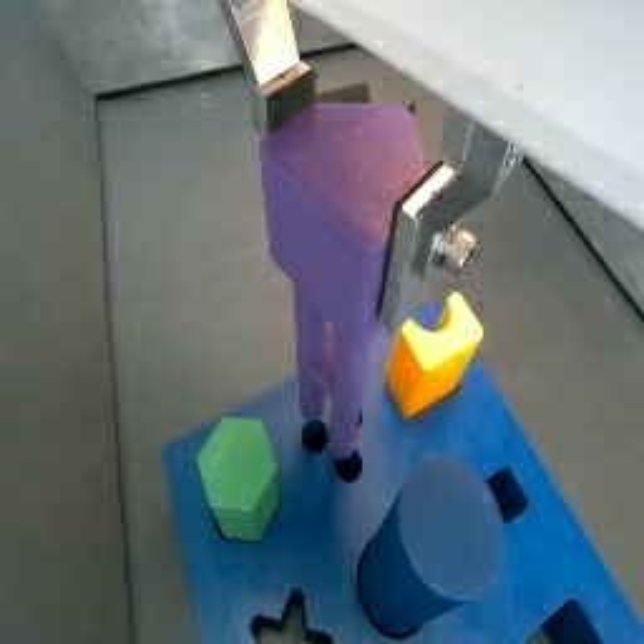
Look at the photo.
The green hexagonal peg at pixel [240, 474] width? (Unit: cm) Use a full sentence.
The span of the green hexagonal peg at pixel [240, 474] from edge to edge is 3.6 centimeters.
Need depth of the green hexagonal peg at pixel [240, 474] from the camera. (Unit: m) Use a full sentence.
The distance from the camera to the green hexagonal peg at pixel [240, 474] is 0.203 meters.
